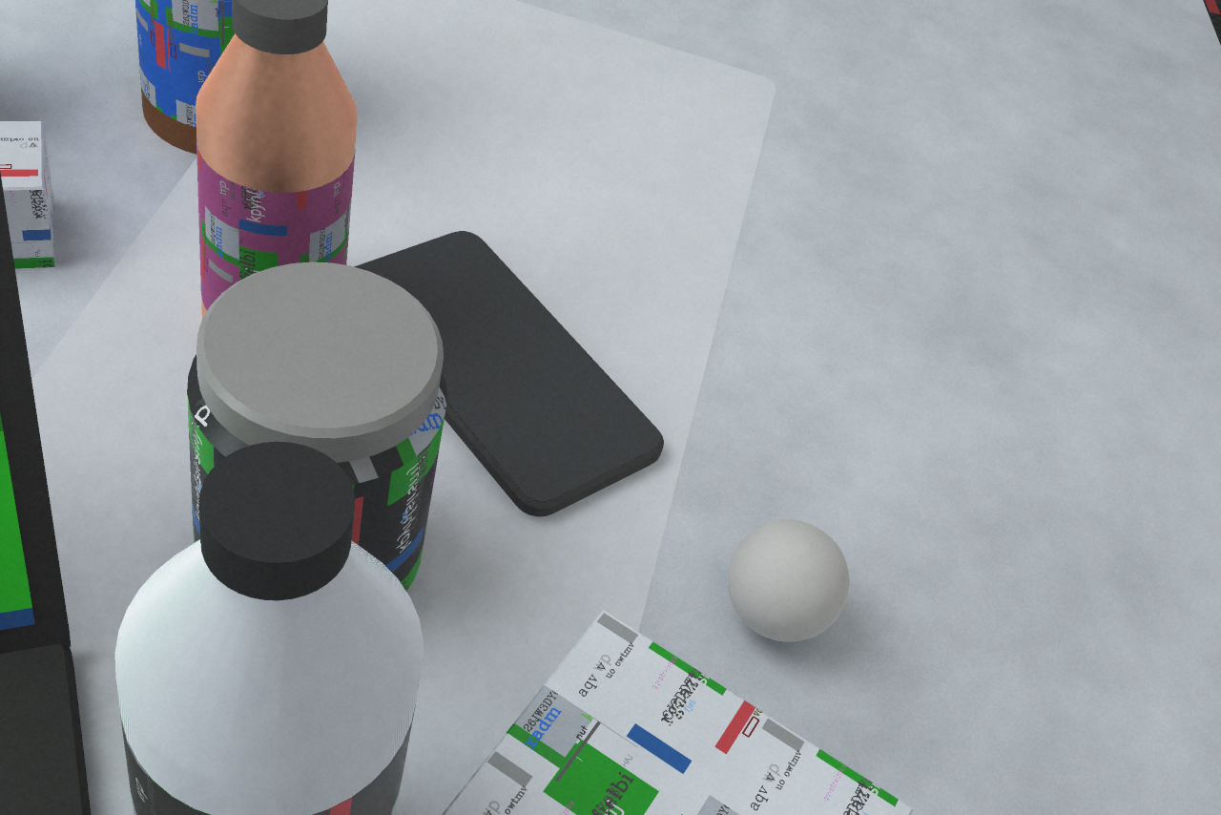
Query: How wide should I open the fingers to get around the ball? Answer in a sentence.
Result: I'd say 41 mm.
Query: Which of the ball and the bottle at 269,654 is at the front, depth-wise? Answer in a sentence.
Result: It's the bottle.
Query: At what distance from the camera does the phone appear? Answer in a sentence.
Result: I'd estimate 540 mm.
